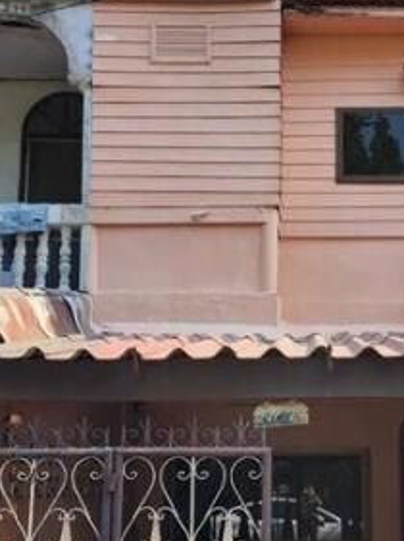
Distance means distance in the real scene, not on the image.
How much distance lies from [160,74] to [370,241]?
2690 mm

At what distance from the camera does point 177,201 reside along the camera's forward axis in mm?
7426

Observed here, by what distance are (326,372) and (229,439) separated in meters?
2.60

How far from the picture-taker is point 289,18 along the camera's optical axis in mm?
7799

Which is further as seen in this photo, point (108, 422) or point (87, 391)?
point (108, 422)

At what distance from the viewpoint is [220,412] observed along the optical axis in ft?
28.7

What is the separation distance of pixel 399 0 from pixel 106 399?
5153mm

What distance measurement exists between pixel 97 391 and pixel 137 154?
335cm

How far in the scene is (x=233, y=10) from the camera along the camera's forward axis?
7771mm

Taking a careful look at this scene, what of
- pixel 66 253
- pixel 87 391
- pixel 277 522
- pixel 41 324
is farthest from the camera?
pixel 277 522

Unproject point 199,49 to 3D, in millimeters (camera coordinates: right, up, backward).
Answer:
(1, 2209, -7739)

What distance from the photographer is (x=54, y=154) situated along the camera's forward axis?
365 inches

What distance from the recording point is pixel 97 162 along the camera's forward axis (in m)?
7.61

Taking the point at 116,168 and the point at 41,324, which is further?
the point at 116,168

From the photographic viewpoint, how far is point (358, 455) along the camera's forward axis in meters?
8.90

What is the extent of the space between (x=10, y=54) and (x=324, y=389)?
5989mm

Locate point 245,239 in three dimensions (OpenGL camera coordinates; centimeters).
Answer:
(44, 29, -730)

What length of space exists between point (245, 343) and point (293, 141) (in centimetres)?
332

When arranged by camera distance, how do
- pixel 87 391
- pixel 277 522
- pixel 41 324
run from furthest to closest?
pixel 277 522 > pixel 41 324 > pixel 87 391

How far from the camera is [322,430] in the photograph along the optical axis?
351 inches

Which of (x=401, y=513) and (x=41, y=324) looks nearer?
(x=41, y=324)

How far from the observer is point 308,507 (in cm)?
885

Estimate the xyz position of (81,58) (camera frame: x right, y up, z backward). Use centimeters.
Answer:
(-116, 210, -784)
